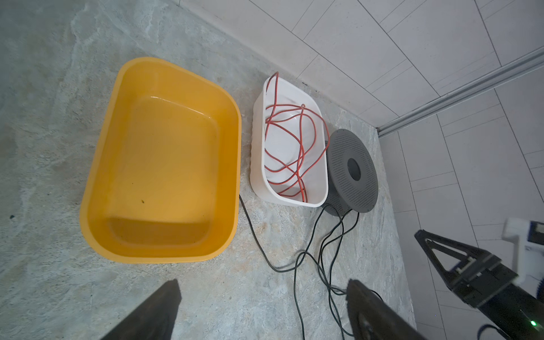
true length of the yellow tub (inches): 9.6
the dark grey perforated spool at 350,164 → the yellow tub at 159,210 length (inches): 16.6
